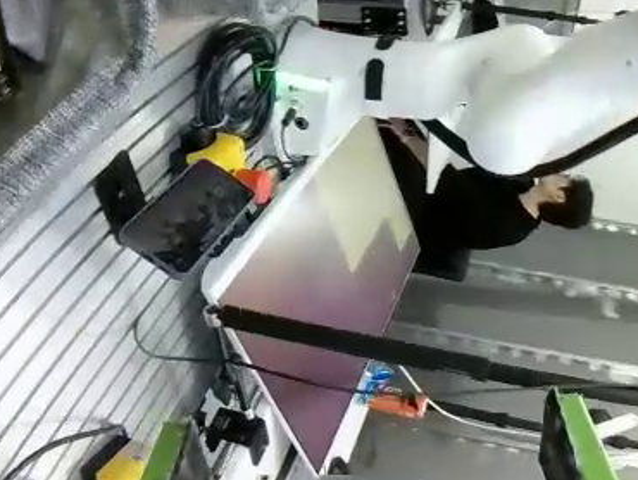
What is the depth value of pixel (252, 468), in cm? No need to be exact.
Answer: 81 cm
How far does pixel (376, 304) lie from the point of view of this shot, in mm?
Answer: 1118 mm
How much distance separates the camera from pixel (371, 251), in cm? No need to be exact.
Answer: 113 cm
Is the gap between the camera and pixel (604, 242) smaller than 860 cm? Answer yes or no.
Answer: yes
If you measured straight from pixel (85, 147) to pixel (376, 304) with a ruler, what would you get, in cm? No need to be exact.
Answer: 93 cm
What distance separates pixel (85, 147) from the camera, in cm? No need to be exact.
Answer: 22 cm
